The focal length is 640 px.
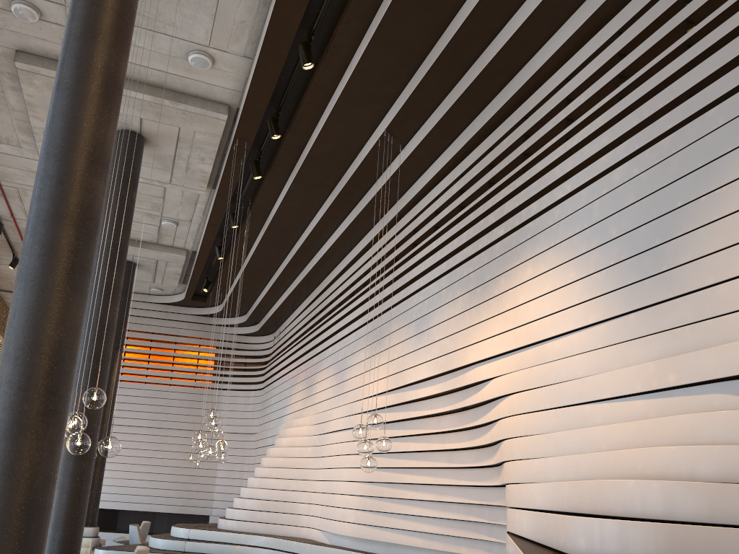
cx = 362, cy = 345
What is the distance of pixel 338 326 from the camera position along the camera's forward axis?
33.0 feet

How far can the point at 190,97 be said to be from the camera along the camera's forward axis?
759 cm

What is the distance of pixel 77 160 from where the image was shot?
3.56m

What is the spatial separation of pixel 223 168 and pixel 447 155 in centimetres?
355

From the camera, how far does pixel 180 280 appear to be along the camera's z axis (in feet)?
48.1

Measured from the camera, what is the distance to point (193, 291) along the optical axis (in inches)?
579

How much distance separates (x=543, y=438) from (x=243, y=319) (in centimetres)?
1202

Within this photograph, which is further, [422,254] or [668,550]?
[422,254]

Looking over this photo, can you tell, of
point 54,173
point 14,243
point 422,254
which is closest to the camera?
point 54,173

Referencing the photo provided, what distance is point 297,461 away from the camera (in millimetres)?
10487

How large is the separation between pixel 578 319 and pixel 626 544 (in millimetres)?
2156

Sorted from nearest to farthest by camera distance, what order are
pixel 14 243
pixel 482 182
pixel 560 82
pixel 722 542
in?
pixel 722 542, pixel 560 82, pixel 482 182, pixel 14 243

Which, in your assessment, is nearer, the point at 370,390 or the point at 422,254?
the point at 422,254

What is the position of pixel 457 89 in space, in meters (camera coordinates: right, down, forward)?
(0.92, -2.47, 6.13)

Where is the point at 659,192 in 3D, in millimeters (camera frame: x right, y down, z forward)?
(1837, -947, 3923)

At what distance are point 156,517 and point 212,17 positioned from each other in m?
12.7

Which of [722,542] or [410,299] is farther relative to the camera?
[410,299]

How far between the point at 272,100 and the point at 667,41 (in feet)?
15.0

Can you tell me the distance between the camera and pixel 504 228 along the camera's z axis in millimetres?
5626

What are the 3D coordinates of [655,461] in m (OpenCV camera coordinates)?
(1.47, 0.58, 3.18)

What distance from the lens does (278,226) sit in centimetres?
1032

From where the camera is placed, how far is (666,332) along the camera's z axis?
373 cm

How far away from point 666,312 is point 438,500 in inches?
155
